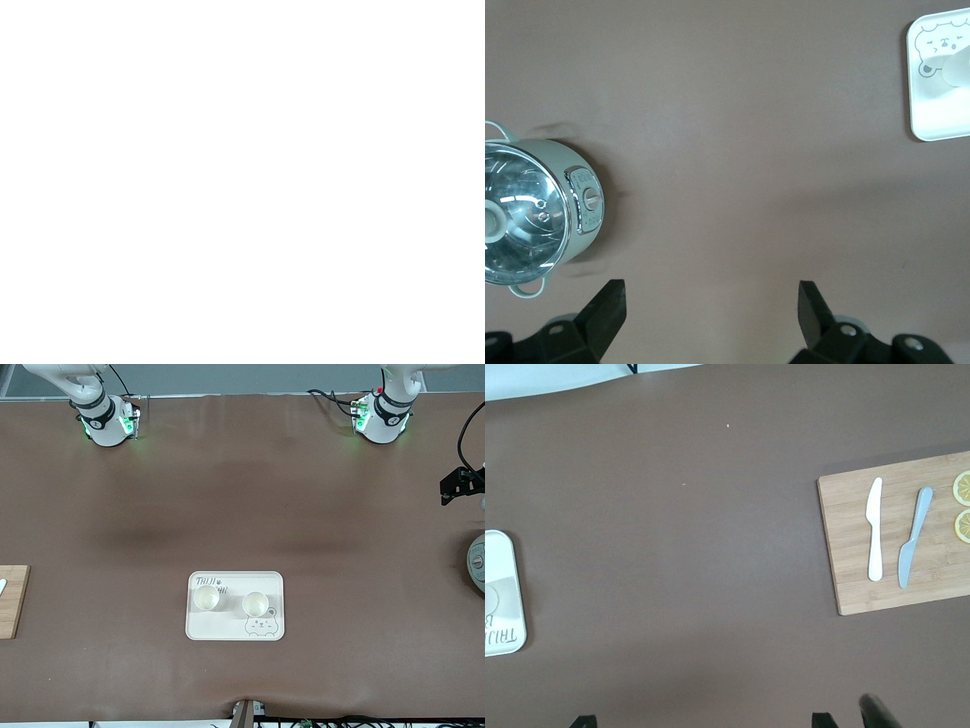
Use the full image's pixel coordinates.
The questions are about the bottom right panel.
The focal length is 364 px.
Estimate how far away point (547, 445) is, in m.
0.64
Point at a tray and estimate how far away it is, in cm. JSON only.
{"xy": [492, 579], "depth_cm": 64.3}
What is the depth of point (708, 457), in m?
0.63
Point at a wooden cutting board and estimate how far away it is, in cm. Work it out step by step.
Location: (848, 547)
Edges: (915, 461), (938, 599)
Size in pixels = sqrt((938 - 915)^2 + (599 - 461)^2) = 140 px
Physical size ≈ 23.8 cm
Depth = focal length * physical size / size in pixels = 364 * 23.8 / 140 = 61.9 cm
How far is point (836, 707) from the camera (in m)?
0.63
